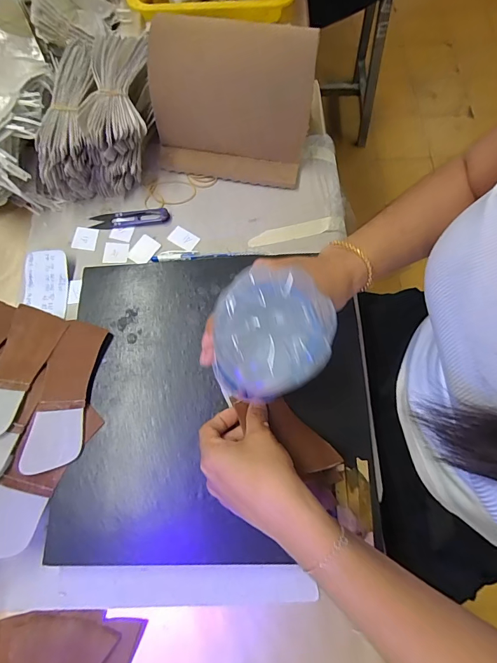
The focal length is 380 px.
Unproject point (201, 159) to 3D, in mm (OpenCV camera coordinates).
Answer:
(-62, -227, 491)

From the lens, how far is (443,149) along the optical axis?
1422 millimetres

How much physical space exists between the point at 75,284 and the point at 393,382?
1.253ft

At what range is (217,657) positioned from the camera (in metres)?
0.343

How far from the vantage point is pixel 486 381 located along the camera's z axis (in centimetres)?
22.5

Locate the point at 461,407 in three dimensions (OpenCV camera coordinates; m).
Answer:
(0.128, 0.045, 0.230)

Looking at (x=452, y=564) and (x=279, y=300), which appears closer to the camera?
(x=279, y=300)

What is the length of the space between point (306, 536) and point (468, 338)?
16.8 cm

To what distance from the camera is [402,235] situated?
348 mm

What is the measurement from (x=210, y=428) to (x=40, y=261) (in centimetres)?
29.5

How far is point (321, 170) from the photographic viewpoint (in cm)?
49.1

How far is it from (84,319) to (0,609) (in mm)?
277

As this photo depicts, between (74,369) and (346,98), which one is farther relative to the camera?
(346,98)

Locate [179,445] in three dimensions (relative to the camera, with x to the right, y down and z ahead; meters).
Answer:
(-0.068, 0.110, 0.373)

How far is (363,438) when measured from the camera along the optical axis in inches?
14.85

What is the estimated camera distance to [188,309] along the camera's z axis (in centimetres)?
41.4

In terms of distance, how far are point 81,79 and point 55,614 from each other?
58.0cm

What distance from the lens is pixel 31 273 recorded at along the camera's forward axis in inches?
17.78

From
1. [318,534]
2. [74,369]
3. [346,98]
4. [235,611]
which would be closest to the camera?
[318,534]

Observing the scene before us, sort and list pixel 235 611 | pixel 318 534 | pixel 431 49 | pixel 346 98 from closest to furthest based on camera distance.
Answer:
pixel 318 534 → pixel 235 611 → pixel 346 98 → pixel 431 49

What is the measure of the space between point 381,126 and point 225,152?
120.8 centimetres

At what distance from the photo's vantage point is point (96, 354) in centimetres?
40.2

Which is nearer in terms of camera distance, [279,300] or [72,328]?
[279,300]
